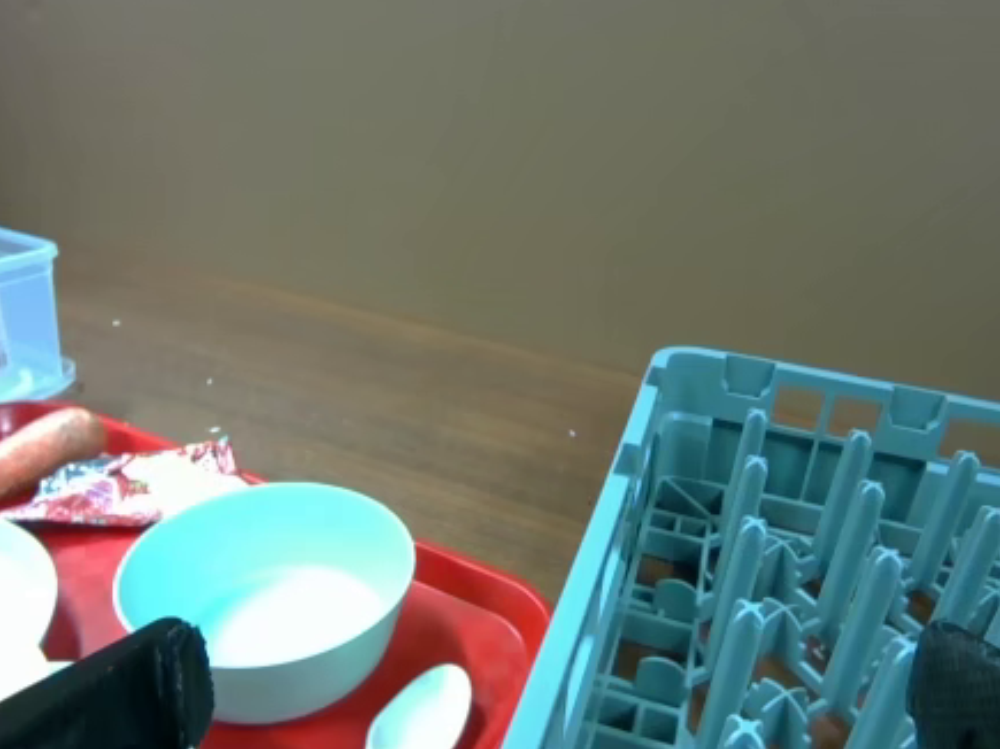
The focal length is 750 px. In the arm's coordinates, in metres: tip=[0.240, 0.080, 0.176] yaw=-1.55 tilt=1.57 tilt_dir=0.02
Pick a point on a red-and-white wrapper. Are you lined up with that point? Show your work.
Red-and-white wrapper: at (120, 490)
Going straight down, the gripper lands: below the image
Gap right in the image ≈ -0.221 m
Gap up in the image ≈ 0.272 m
Image right, in the arm's axes = (cos(yaw), sin(yaw)) = (cos(-1.55), sin(-1.55)) = (0.021, -1.000)
Image up, in the arm's axes = (-sin(yaw), cos(yaw)) = (1.000, 0.021)
Move = gap right × image right + gap up × image up = -0.221 × (0.021, -1.000) + 0.272 × (1.000, 0.021) = (0.267, 0.227) m
New position = tip + move = (0.240, 0.080) + (0.267, 0.227) = (0.507, 0.307) m
Distance to move = √(0.267² + 0.227²) = 0.350 m
Lined up (within 0.02 m)? 0.350 ≥ 0.02, so no
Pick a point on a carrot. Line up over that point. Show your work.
Carrot: at (65, 439)
Going straight down, the gripper lands: below the image
Gap right in the image ≈ -0.262 m
Gap up in the image ≈ 0.294 m
Image right, in the arm's axes = (cos(yaw), sin(yaw)) = (cos(-1.55), sin(-1.55)) = (0.021, -1.000)
Image up, in the arm's axes = (-sin(yaw), cos(yaw)) = (1.000, 0.021)
Move = gap right × image right + gap up × image up = -0.262 × (0.021, -1.000) + 0.294 × (1.000, 0.021) = (0.288, 0.268) m
New position = tip + move = (0.240, 0.080) + (0.288, 0.268) = (0.528, 0.348) m
Distance to move = √(0.288² + 0.268²) = 0.393 m
Already lined up (within 0.02 m)? 0.393 ≥ 0.02, so no
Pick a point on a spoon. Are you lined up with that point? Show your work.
Spoon: at (417, 727)
Going straight down, the gripper lands: below the image
Gap right in the image ≈ -0.036 m
Gap up in the image ≈ 0.137 m
Image right, in the arm's axes = (cos(yaw), sin(yaw)) = (cos(-1.55), sin(-1.55)) = (0.021, -1.000)
Image up, in the arm's axes = (-sin(yaw), cos(yaw)) = (1.000, 0.021)
Move = gap right × image right + gap up × image up = -0.036 × (0.021, -1.000) + 0.137 × (1.000, 0.021) = (0.136, 0.039) m
New position = tip + move = (0.240, 0.080) + (0.136, 0.039) = (0.376, 0.119) m
Distance to move = √(0.136² + 0.039²) = 0.141 m
Lined up (within 0.02 m)? 0.141 ≥ 0.02, so no
